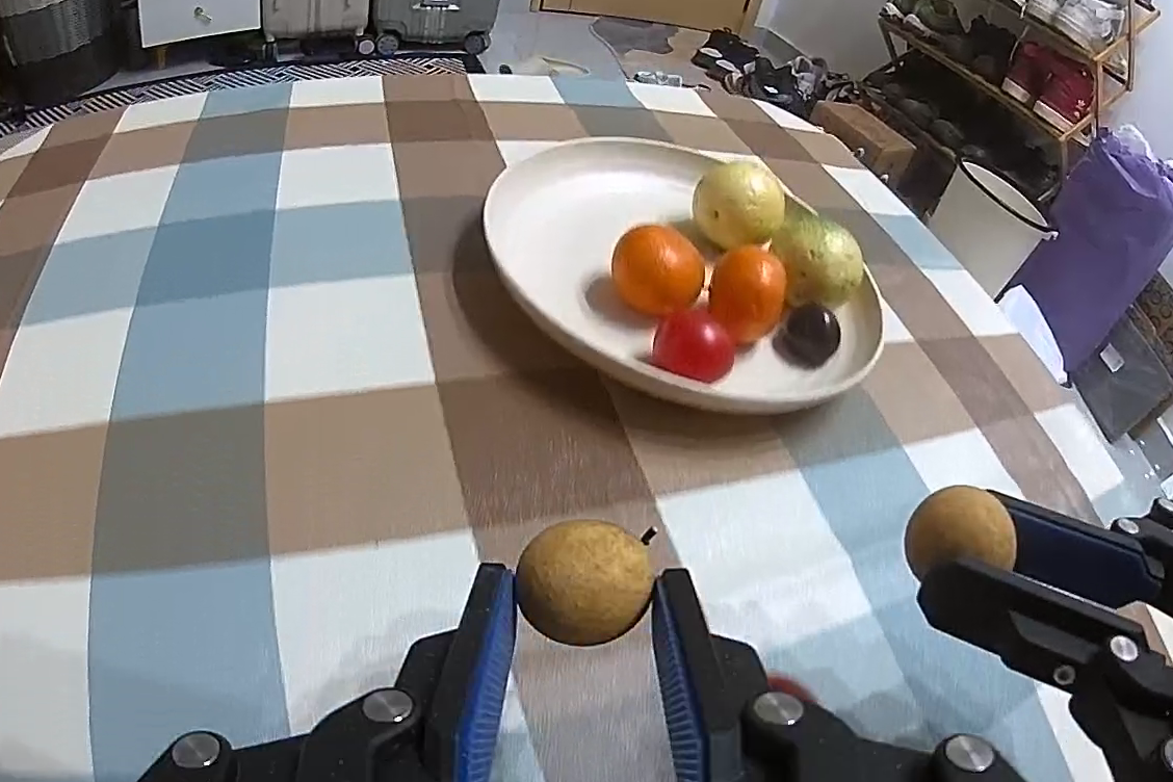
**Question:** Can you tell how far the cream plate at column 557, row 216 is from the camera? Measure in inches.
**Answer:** Close to 12.1 in.

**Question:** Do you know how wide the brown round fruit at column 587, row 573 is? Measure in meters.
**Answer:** Best guess: 0.026 m.

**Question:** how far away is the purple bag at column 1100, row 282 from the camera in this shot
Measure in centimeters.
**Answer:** It's 98.9 cm away.

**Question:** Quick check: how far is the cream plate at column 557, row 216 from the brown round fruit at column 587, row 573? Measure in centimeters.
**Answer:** ~23.4 cm

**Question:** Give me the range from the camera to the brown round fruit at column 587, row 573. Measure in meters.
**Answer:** 0.114 m, roughly.

